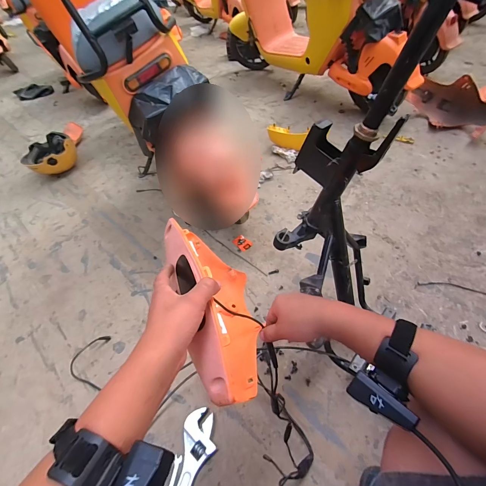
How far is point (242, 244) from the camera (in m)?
1.07
